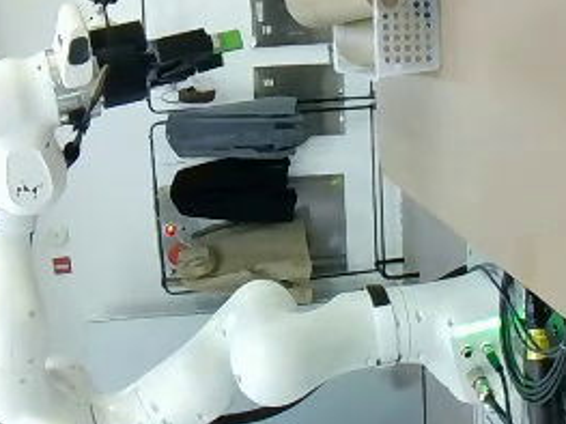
If I'm looking through this camera, how far away is the spot at pixel (392,401) in cm? 410.2 centimetres
how far is it the spot at pixel (5,78) to the spot at pixel (465,69)
(in cm) 47.8 centimetres
What's the length of the vector from the spot at pixel (394,306) to the spot at pixel (485,87) in cm? 41.9 centimetres
Which one is more in the foreground, the spot at pixel (179,166) or the spot at pixel (5,78)? the spot at pixel (5,78)
Quick one: depth of the spot at pixel (465,69) in cm? 74.6 centimetres
Which of the spot at pixel (394,306) or the spot at pixel (485,87) is the shorter distance from the camera? the spot at pixel (485,87)
Report the depth value at the spot at pixel (270,401). (in cm) 96.0 centimetres
